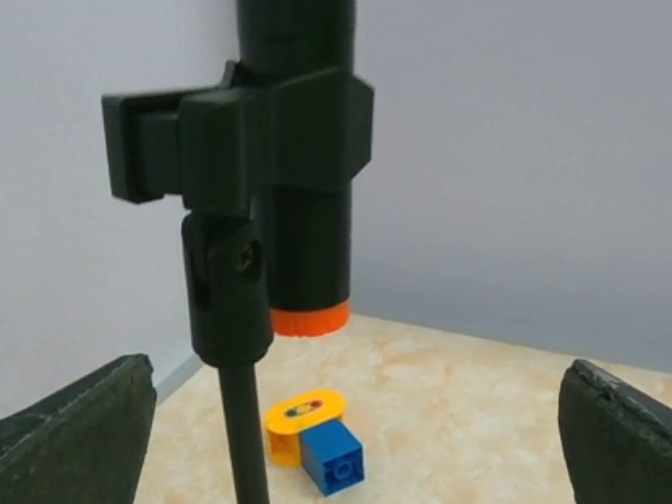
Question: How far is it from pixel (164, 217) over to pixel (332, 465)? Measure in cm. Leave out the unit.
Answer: 27.3

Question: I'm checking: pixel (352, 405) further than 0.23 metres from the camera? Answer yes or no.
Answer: Yes

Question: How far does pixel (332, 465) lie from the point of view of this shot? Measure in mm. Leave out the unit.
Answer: 476

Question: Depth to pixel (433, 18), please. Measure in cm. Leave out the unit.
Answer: 62.2

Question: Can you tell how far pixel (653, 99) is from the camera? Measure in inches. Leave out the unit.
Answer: 22.4

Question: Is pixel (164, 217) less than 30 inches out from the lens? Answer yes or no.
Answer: Yes

